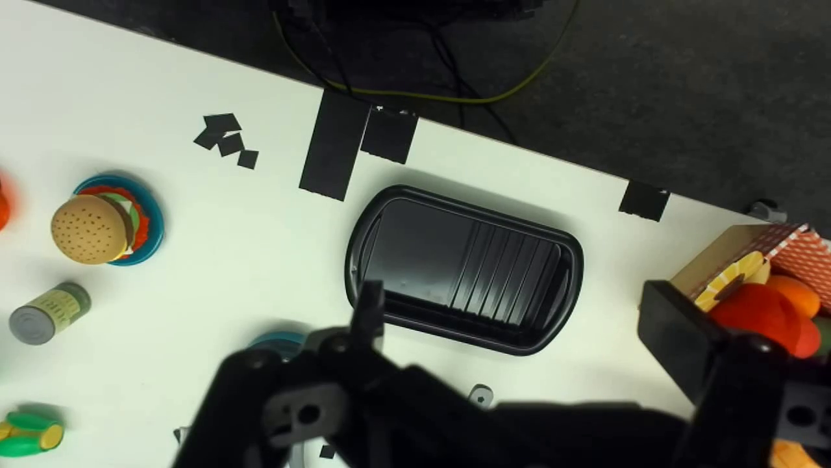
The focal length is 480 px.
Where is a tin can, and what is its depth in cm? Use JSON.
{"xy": [54, 308], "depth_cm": 48.7}
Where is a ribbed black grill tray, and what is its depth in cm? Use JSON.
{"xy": [421, 247], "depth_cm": 53.1}
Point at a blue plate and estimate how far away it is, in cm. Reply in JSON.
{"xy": [156, 223], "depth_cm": 50.3}
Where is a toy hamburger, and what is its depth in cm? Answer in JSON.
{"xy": [88, 229], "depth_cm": 44.7}
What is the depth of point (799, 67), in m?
1.270
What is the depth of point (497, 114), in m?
1.277
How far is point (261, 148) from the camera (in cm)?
49.6
